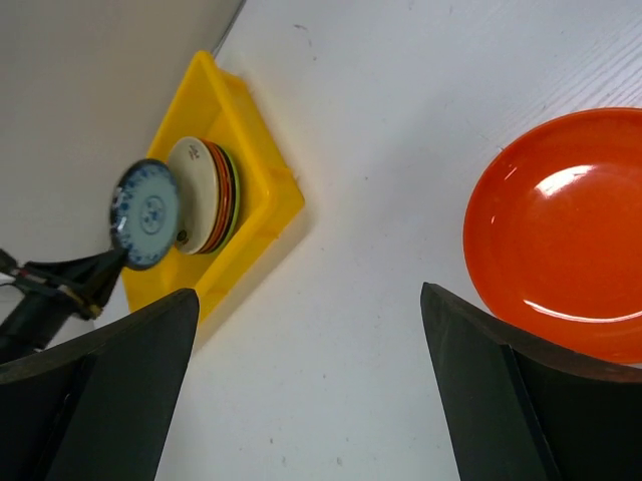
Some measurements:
Q: For someone behind the camera facing the same way, is the orange plate at <554, 222> on their right-hand side?
A: yes
Q: Which side of centre, left or right, is the only one the part of the orange plate at <554, 222> is absent from?
A: left
